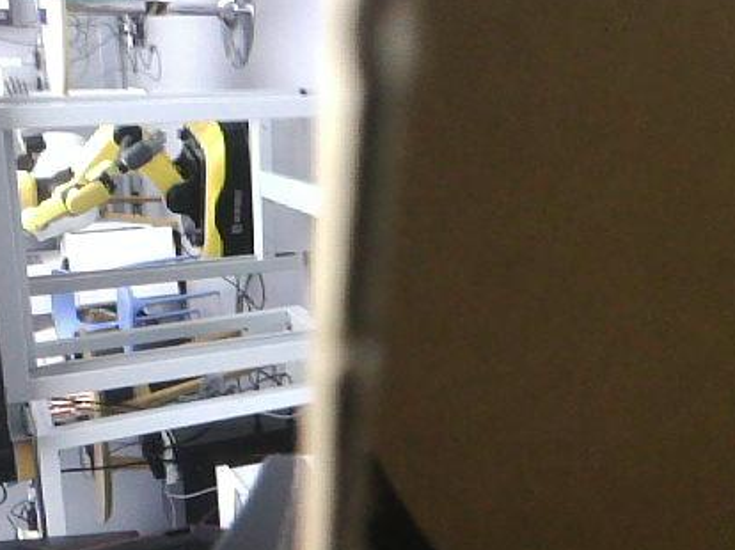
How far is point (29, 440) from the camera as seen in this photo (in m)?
1.83

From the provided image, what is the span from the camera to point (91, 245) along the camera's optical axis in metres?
3.19

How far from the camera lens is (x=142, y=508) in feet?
7.48

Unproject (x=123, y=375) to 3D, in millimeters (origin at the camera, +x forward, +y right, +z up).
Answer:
(1861, -526, -217)

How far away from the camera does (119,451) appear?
7.331ft

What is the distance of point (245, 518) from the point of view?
9.5cm

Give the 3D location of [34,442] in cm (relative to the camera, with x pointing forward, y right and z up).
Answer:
(182.3, -70.5, -35.6)

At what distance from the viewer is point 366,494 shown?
102 mm

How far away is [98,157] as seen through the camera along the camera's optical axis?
287.7cm

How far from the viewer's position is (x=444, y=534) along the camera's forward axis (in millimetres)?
177

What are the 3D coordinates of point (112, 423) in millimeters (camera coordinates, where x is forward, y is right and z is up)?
(1893, -559, -326)

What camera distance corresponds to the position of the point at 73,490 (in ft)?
6.68
